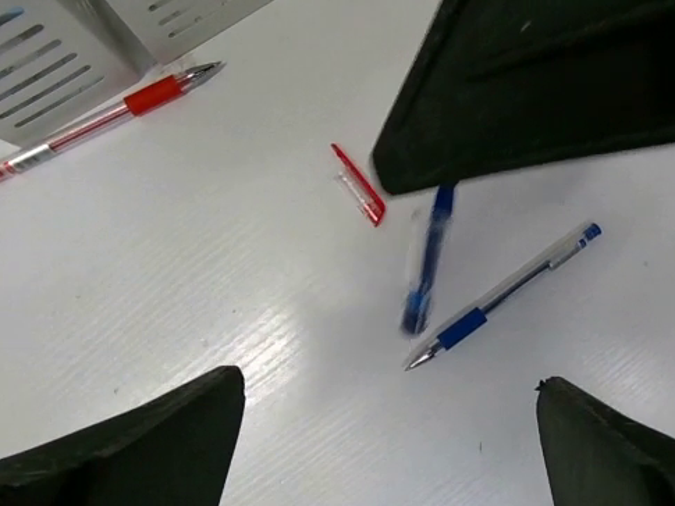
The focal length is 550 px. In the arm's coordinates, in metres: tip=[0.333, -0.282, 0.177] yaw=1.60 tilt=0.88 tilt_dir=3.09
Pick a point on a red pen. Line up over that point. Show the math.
Red pen: at (169, 88)
Going straight down, the gripper lands at: (373, 349)
Error right in the picture ≈ -0.110 m
Error up in the picture ≈ 0.140 m
Picture right, in the arm's axes = (cos(yaw), sin(yaw)) = (cos(1.60), sin(1.60)) = (-0.029, 1.000)
Picture up, in the arm's axes = (-sin(yaw), cos(yaw)) = (-1.000, -0.029)
Move = error right × picture right + error up × picture up = -0.110 × (-0.029, 1.000) + 0.140 × (-1.000, -0.029) = (-0.137, -0.114) m
Goal = tip + move = (0.333, -0.282) + (-0.137, -0.114) = (0.196, -0.396) m
Length of the move = √((-0.137)² + (-0.114)²) = 0.178 m
Lined up before the move (within 0.02 m)? 0.178 ≥ 0.02, so no
